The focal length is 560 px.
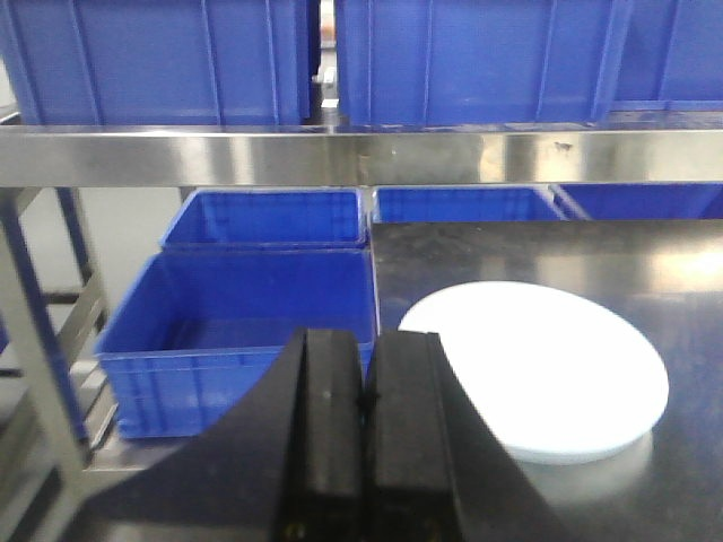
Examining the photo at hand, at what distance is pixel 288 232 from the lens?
1395 millimetres

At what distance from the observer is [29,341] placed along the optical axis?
70.8cm

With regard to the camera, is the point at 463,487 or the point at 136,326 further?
the point at 136,326

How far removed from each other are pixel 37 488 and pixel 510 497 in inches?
55.98

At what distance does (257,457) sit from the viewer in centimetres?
7.1

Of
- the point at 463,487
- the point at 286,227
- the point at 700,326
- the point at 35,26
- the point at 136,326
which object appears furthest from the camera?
the point at 286,227

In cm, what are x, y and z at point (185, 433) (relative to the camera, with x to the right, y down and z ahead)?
(-26.7, 31.1, 90.3)

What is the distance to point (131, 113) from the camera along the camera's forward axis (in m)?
0.600

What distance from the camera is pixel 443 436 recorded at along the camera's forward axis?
82 mm

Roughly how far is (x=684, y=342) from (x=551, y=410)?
0.472 feet

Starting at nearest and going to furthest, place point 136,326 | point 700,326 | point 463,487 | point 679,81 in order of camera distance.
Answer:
point 463,487 → point 700,326 → point 679,81 → point 136,326

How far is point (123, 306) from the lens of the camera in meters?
0.932

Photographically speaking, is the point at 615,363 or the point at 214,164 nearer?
the point at 615,363

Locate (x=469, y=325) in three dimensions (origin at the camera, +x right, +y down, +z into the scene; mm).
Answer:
(97, 65, 437)

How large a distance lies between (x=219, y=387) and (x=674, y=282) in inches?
25.30

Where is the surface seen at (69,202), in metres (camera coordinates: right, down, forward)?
(-0.603, -0.090, 1.192)

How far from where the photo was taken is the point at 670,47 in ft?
2.197

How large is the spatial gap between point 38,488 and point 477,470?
1415 mm

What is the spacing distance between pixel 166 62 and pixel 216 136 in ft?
0.299

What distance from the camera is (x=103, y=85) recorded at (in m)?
0.586

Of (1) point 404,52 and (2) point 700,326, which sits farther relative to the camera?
(1) point 404,52

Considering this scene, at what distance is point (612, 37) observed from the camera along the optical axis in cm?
58.0

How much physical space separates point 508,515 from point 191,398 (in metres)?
0.869
